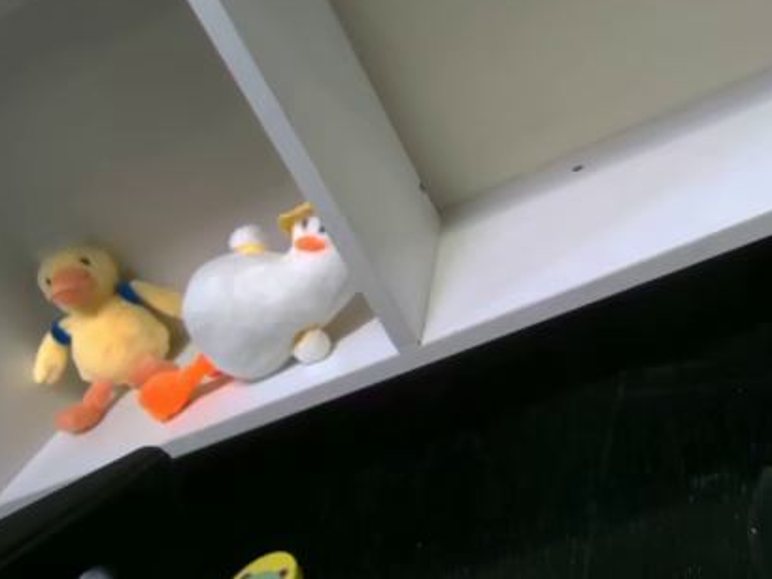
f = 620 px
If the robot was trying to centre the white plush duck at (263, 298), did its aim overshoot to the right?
yes
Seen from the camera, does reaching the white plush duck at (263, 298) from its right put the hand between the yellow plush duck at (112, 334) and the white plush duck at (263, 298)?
no
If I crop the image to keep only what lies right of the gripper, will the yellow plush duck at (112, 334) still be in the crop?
no
